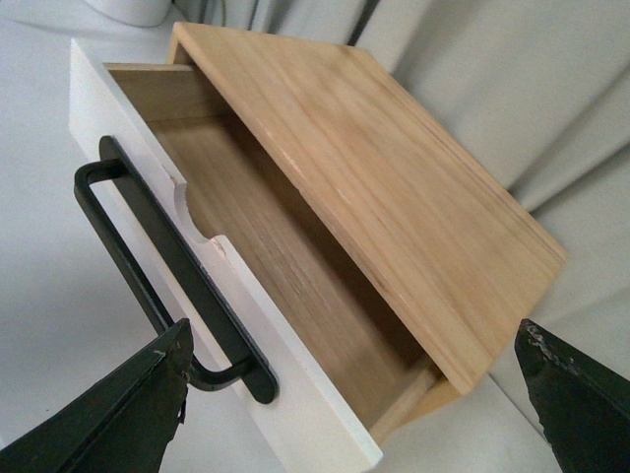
What's the approach-axis offset to the drawer located at x=379, y=266 from the fingertips? Measure in millimetres. Digits only. -> 127
How far to the side of the end effector does the drawer located at x=379, y=266 lie? Measure in millimetres. Digits only. Count right as positive. -> +31
